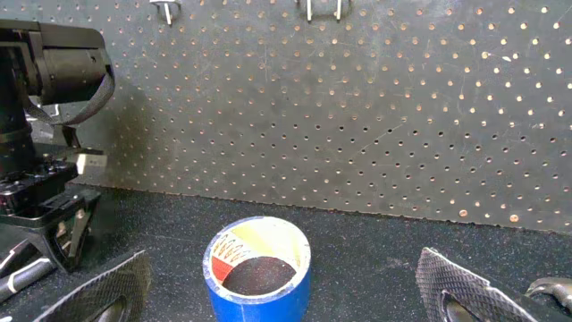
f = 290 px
Give me the depth of the pegboard located at (375, 116). Tell me briefly.
31.3 centimeters.
What's the range from the camera to the tape roll located at (257, 263)? Tell me briefly.
Depth: 29.6 centimeters.
What's the lateral misalignment of the pegboard located at (375, 116) relative to the jaws? Tell me briefly.
About 9.3 centimeters right, I think.
Lining up with the tape roll located at (257, 263) — what's the left/right and up/down move for the gripper? Tell me briefly.
Just 3.0 centimeters left and 15.5 centimeters down.
